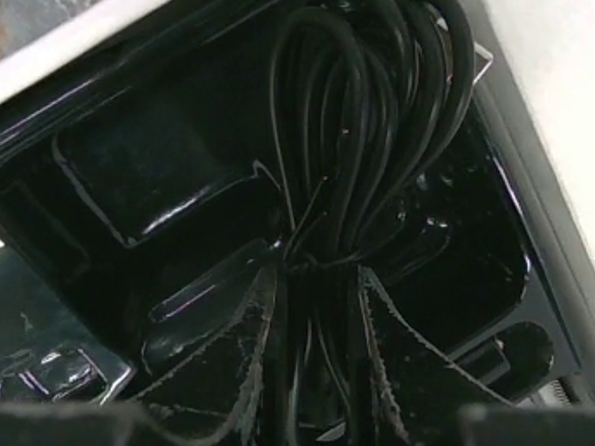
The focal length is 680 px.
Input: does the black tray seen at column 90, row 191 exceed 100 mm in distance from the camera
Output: Yes.
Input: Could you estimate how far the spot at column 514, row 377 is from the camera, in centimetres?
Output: Approx. 18.5 cm.
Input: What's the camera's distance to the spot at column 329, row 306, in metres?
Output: Approx. 0.143 m.
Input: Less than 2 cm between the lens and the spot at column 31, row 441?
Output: No.
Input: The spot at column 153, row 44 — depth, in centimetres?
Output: Approx. 13.1 cm.
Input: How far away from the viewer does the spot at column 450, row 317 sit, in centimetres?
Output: Approx. 18.1 cm.
